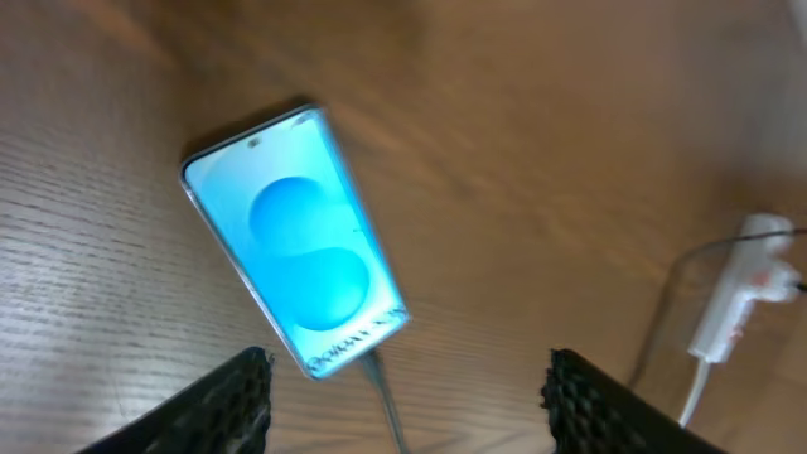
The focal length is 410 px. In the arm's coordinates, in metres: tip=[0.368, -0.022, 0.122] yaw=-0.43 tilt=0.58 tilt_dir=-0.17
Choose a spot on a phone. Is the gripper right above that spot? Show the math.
Phone: at (270, 188)
Spot straight below the gripper: (261, 225)
Gap right in the picture: about 0.006 m
Gap up in the picture: about 0.018 m
Picture right, in the arm's axes = (cos(yaw), sin(yaw)) = (cos(-0.43), sin(-0.43)) = (0.909, -0.417)
Picture up, in the arm's axes = (-sin(yaw), cos(yaw)) = (0.417, 0.909)
Move = gap right * picture right + gap up * picture up = 0.006 * (0.909, -0.417) + 0.018 * (0.417, 0.909) = (0.013, 0.014) m
Target = tip + move = (0.368, -0.022) + (0.013, 0.014) = (0.381, -0.008) m
Distance to move = sqrt(0.013^2 + 0.014^2) = 0.019 m
Lined up (within 0.02 m)? 0.019 < 0.02, so yes
